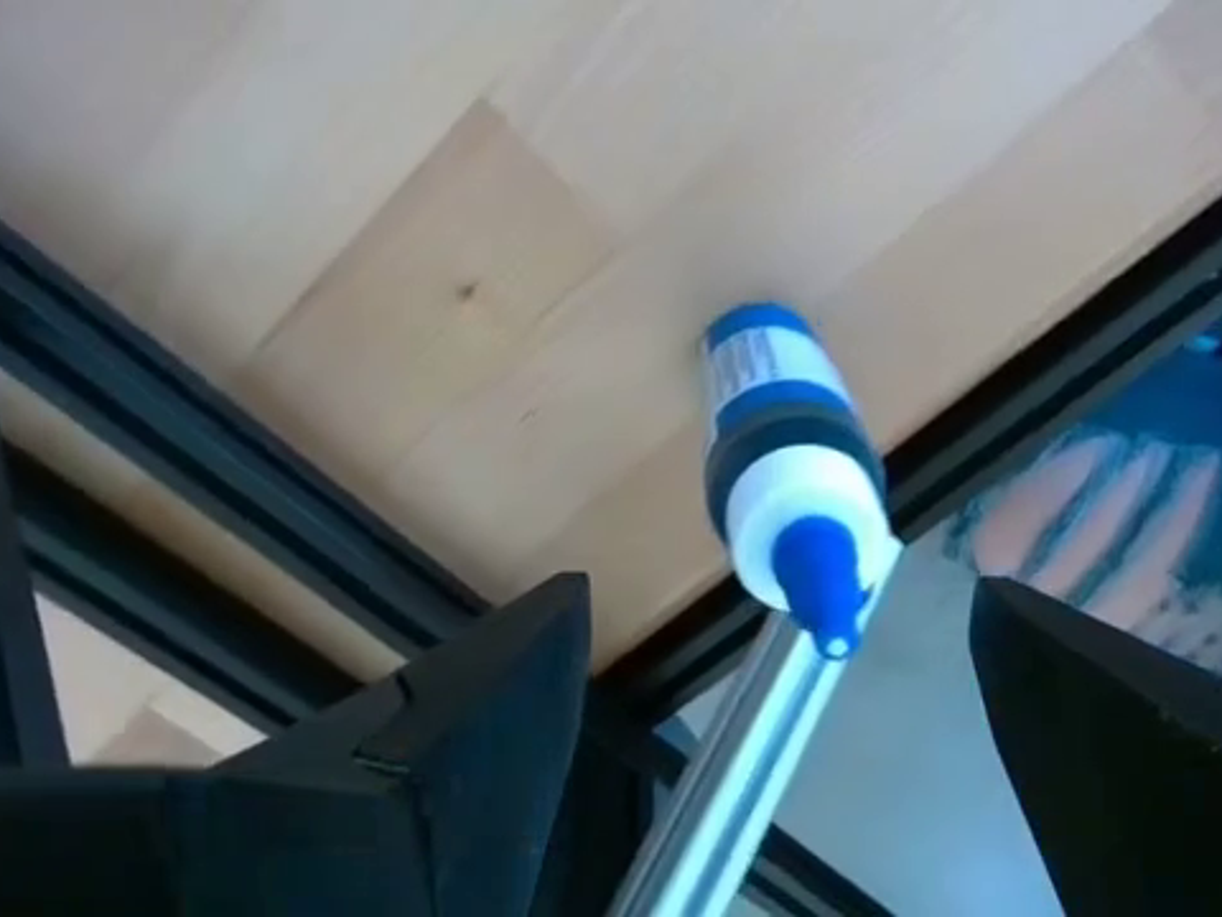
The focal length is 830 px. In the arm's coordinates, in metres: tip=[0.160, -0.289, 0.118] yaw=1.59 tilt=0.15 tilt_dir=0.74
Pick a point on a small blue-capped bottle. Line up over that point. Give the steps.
Small blue-capped bottle: at (793, 459)
Spot straight below the gripper: (734, 463)
Gap right in the picture ≈ 0.009 m
Gap up in the picture ≈ 0.003 m
Picture right, in the arm's axes = (cos(yaw), sin(yaw)) = (cos(1.59), sin(1.59)) = (-0.019, 1.000)
Picture up, in the arm's axes = (-sin(yaw), cos(yaw)) = (-1.000, -0.019)
Move = gap right · picture right + gap up · picture up = 0.009 · (-0.019, 1.000) + 0.003 · (-1.000, -0.019) = (-0.003, 0.009) m
Goal = tip + move = (0.160, -0.289) + (-0.003, 0.009) = (0.157, -0.280) m
Length of the move = √((-0.003)² + 0.009²) = 0.009 m
Lined up already (within 0.02 m)? 0.009 < 0.02, so yes
